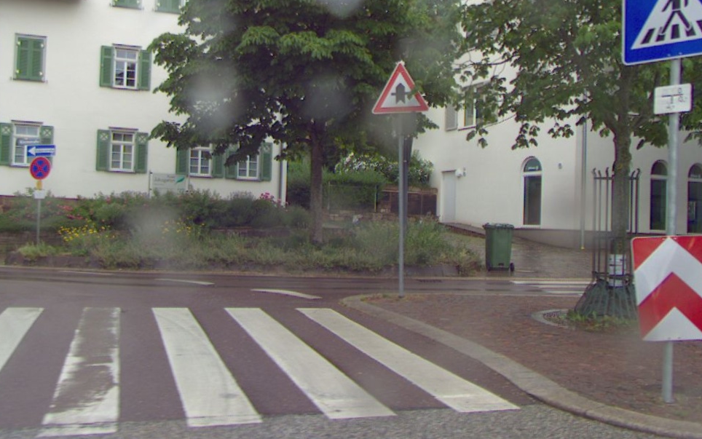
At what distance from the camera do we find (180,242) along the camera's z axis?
17.1 meters

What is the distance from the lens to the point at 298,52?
48.2 feet

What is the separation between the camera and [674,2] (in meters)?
5.86

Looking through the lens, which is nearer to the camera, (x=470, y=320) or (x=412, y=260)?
(x=470, y=320)

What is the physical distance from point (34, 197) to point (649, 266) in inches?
719

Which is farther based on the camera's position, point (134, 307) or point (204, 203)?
point (204, 203)

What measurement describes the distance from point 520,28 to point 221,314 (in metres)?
6.11

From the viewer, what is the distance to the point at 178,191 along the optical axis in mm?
21617

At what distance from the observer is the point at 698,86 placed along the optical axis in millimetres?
9107

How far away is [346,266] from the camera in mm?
16282

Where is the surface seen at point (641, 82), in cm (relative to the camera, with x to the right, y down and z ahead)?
(375, -174, 1017)

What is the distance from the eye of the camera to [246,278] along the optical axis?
13.6 meters

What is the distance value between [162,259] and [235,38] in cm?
520

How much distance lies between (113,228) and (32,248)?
3718 millimetres

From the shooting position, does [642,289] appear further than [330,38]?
No

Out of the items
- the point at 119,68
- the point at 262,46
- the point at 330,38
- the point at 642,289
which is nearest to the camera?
the point at 642,289

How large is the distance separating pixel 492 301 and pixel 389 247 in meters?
6.14

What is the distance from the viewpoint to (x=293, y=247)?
16.8 meters

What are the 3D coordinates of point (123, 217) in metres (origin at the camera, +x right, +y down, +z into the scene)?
(-6.61, -0.05, 20.15)

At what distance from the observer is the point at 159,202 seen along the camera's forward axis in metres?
20.9

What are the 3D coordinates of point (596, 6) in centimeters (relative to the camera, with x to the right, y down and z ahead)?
(191, -163, 607)

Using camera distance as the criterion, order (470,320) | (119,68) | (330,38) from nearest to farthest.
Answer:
(470,320) → (330,38) → (119,68)

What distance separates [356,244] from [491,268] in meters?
3.10
